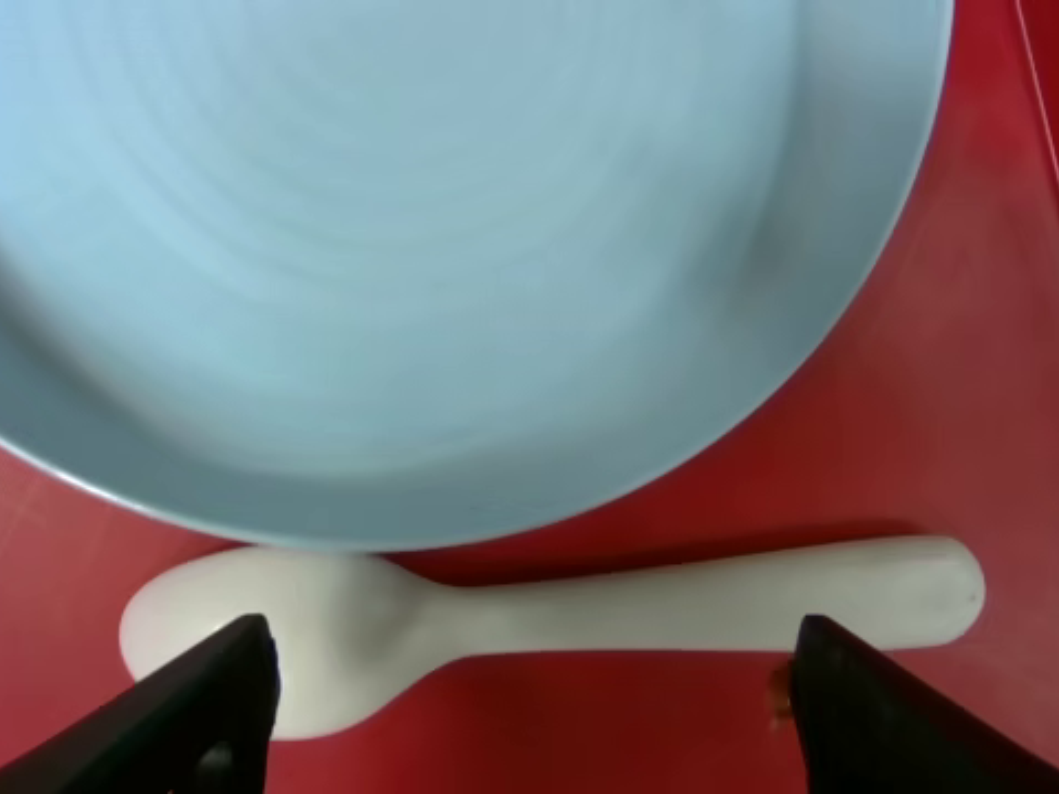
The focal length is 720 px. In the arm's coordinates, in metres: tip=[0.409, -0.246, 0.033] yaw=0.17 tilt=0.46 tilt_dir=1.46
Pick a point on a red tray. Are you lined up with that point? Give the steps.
Red tray: at (1009, 415)
Going straight down, the gripper lands at: (508, 578)
Offset right in the image ≈ 0.104 m
Offset up in the image ≈ 0.031 m
Image right, in the arm's axes = (cos(yaw), sin(yaw)) = (cos(0.17), sin(0.17)) = (0.986, 0.169)
Image up, in the arm's axes = (-sin(yaw), cos(yaw)) = (-0.169, 0.986)
Move = offset right × image right + offset up × image up = 0.104 × (0.986, 0.169) + 0.031 × (-0.169, 0.986) = (0.097, 0.048) m
Target = tip + move = (0.409, -0.246) + (0.097, 0.048) = (0.506, -0.198) m
Distance to move = √(0.097² + 0.048²) = 0.108 m
Lined up (within 0.02 m)? 0.108 ≥ 0.02, so no
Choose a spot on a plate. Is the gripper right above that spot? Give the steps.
Plate: at (356, 267)
Going straight down, the gripper lands at: (508, 578)
Offset right in the image ≈ -0.028 m
Offset up in the image ≈ 0.057 m
Image right, in the arm's axes = (cos(yaw), sin(yaw)) = (cos(0.17), sin(0.17)) = (0.986, 0.169)
Image up, in the arm's axes = (-sin(yaw), cos(yaw)) = (-0.169, 0.986)
Move = offset right × image right + offset up × image up = -0.028 × (0.986, 0.169) + 0.057 × (-0.169, 0.986) = (-0.037, 0.051) m
Target = tip + move = (0.409, -0.246) + (-0.037, 0.051) = (0.372, -0.195) m
Distance to move = √((-0.037)² + 0.051²) = 0.063 m
Lined up (within 0.02 m)? 0.063 ≥ 0.02, so no
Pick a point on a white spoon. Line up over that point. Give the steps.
White spoon: at (371, 627)
Going straight down, the gripper lands at: (508, 578)
Offset right in the image ≈ -0.024 m
Offset up in the image ≈ -0.006 m
Image right, in the arm's axes = (cos(yaw), sin(yaw)) = (cos(0.17), sin(0.17)) = (0.986, 0.169)
Image up, in the arm's axes = (-sin(yaw), cos(yaw)) = (-0.169, 0.986)
Move = offset right × image right + offset up × image up = -0.024 × (0.986, 0.169) + (-0.006) × (-0.169, 0.986) = (-0.023, -0.010) m
Target = tip + move = (0.409, -0.246) + (-0.023, -0.010) = (0.386, -0.256) m
Distance to move = √((-0.023)² + (-0.010)²) = 0.025 m
Lined up before the move (within 0.02 m)? 0.025 ≥ 0.02, so no
